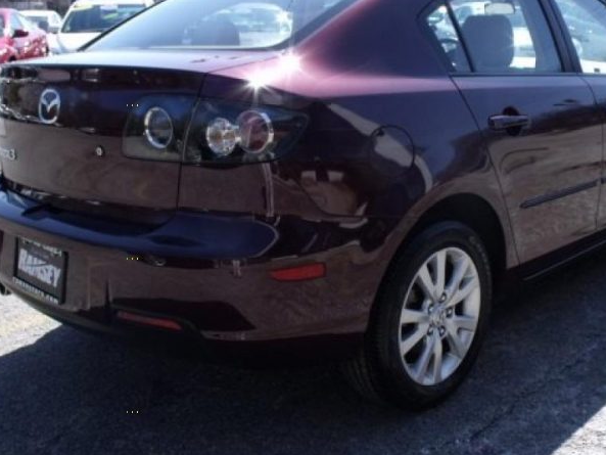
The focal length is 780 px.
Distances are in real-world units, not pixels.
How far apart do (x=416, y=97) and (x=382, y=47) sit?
0.73 ft

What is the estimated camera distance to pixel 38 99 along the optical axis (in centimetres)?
277

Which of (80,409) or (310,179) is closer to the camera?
(310,179)

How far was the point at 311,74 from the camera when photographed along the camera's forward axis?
2473mm

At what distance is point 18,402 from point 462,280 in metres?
1.74

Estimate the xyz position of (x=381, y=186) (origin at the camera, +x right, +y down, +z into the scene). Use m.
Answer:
(0.25, -0.13, 2.48)

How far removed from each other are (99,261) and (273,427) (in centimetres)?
89

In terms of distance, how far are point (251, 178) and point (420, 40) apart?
0.96m

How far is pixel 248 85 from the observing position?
91.6 inches

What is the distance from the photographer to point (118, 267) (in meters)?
2.43

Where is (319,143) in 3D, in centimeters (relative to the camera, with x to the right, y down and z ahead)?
(5, -25, 236)

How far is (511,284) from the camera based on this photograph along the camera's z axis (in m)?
3.29

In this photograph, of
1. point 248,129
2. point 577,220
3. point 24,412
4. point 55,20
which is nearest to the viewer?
point 248,129

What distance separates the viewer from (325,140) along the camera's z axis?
7.77 ft

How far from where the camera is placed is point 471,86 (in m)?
2.91

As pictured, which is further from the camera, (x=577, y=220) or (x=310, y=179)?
(x=577, y=220)

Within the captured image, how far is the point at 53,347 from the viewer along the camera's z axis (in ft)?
11.4

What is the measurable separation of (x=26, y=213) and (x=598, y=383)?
229cm

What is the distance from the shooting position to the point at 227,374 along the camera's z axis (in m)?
3.21

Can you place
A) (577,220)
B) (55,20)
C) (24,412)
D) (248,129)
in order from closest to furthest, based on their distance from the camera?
(248,129), (24,412), (577,220), (55,20)

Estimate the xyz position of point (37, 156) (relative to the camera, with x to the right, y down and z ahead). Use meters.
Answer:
(-0.95, -0.25, 2.80)

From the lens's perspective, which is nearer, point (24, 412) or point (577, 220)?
point (24, 412)

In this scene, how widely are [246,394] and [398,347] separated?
0.70 meters
